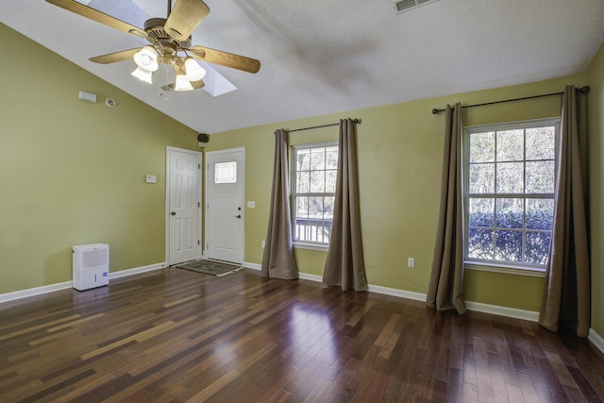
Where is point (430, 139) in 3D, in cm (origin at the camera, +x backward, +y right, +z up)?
(-336, 158, 76)

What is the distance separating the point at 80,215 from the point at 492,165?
212 inches

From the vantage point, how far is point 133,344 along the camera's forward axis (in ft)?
7.69

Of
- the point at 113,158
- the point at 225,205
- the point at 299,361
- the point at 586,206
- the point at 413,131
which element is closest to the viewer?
the point at 299,361

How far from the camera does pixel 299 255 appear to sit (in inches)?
173

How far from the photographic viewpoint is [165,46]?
2137 mm

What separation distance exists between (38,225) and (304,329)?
3.60m

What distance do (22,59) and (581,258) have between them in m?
6.39

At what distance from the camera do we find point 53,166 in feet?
11.8

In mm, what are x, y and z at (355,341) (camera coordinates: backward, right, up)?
(-2430, 472, -1236)

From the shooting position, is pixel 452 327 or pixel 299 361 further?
pixel 452 327

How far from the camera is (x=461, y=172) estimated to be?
3070 mm

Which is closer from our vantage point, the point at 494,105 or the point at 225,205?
the point at 494,105

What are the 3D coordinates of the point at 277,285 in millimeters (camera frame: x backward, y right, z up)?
(-4000, -351, -1224)

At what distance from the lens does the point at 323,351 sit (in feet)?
7.41

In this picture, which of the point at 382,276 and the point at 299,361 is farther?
the point at 382,276

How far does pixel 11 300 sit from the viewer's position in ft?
10.7

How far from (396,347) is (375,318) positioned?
22.6 inches

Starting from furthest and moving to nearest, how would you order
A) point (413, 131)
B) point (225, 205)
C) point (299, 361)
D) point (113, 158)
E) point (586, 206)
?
point (225, 205)
point (113, 158)
point (413, 131)
point (586, 206)
point (299, 361)

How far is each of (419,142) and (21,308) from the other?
4.99 meters

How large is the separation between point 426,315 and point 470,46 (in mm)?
2748

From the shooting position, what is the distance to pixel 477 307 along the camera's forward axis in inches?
122

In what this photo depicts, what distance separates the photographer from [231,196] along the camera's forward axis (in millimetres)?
5168
